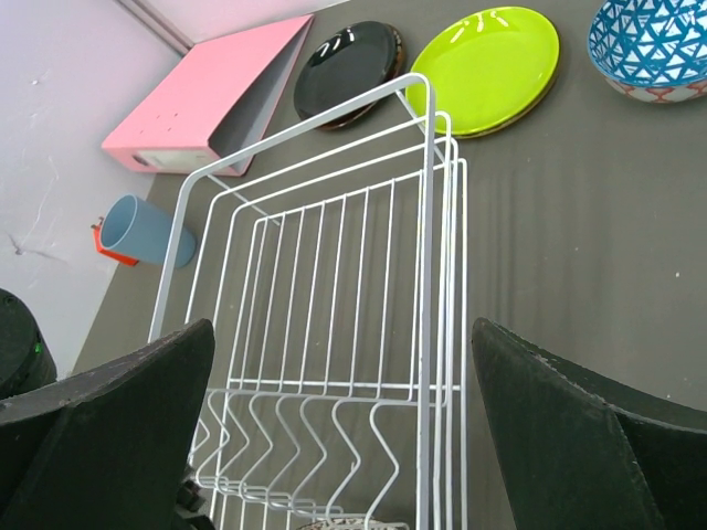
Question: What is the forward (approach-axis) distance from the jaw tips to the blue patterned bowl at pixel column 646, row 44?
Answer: Along the gripper's pointing direction, the blue patterned bowl at pixel column 646, row 44 lies ahead of the fingertips by 28.7 centimeters.

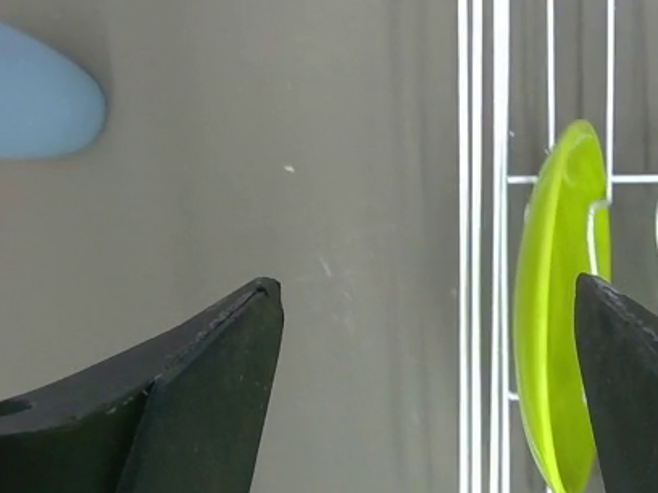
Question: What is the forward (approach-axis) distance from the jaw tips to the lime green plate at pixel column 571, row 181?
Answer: Along the gripper's pointing direction, the lime green plate at pixel column 571, row 181 lies ahead of the fingertips by 7.1 centimeters.

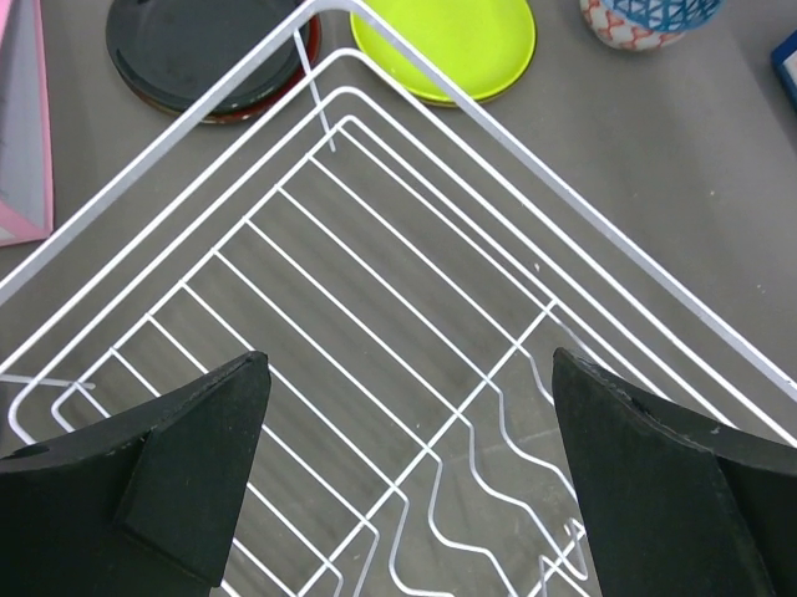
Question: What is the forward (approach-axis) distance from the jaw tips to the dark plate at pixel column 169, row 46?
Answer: Along the gripper's pointing direction, the dark plate at pixel column 169, row 46 lies ahead of the fingertips by 30.7 centimeters.

